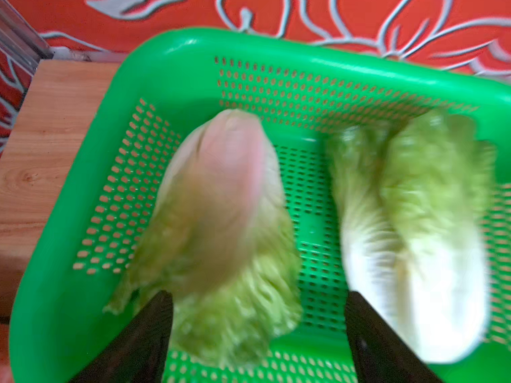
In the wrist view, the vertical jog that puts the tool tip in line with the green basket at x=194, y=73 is 7.2 centimeters up.
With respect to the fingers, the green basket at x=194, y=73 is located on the left.
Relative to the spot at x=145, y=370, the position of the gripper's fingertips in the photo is higher.
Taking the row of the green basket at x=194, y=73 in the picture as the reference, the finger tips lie below it.
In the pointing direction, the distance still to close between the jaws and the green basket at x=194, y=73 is 16.5 centimeters.
